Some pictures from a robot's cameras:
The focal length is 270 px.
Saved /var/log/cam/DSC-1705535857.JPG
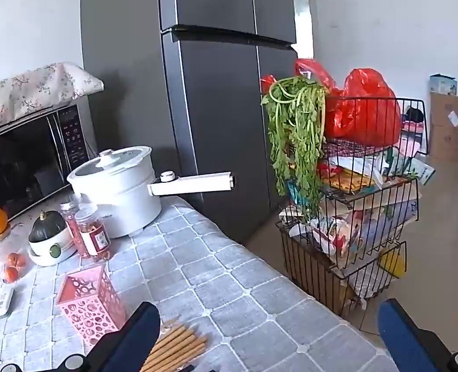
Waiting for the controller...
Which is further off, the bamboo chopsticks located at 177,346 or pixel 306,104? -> Pixel 306,104 lies farther out.
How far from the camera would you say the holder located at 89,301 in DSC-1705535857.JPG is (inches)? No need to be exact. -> It's about 12 inches away.
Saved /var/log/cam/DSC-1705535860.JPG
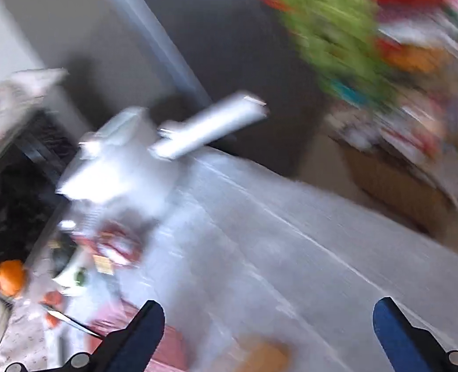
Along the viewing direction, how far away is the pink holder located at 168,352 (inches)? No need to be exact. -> Looks like 10 inches.
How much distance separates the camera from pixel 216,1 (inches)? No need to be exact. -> 24 inches.
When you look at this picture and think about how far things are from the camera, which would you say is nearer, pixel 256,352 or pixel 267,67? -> Pixel 256,352 is closer to the camera.
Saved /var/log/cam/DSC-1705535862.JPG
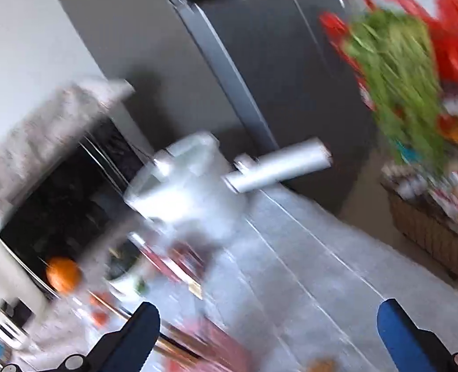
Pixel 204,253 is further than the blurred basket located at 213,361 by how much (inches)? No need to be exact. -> About 13 inches.
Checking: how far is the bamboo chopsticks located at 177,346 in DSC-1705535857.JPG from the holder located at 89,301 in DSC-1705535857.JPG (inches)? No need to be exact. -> My estimate is 5 inches.
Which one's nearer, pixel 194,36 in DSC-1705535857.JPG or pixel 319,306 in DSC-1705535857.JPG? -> Pixel 319,306 in DSC-1705535857.JPG is closer to the camera.
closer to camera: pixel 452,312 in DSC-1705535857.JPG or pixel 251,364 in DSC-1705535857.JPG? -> The nearer one is pixel 251,364 in DSC-1705535857.JPG.
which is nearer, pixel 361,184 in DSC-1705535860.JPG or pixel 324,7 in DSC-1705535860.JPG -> pixel 324,7 in DSC-1705535860.JPG
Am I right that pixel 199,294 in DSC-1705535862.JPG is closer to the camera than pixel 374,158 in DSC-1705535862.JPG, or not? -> Yep.
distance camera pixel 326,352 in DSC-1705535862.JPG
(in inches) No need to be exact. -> I'd say 11 inches.
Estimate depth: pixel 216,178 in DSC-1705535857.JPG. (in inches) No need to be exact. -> It's 24 inches away.
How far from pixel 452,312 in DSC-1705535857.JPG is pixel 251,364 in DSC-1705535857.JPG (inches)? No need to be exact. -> It comes to 28 inches.
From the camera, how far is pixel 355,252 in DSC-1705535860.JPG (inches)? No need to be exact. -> Maybe 10 inches.
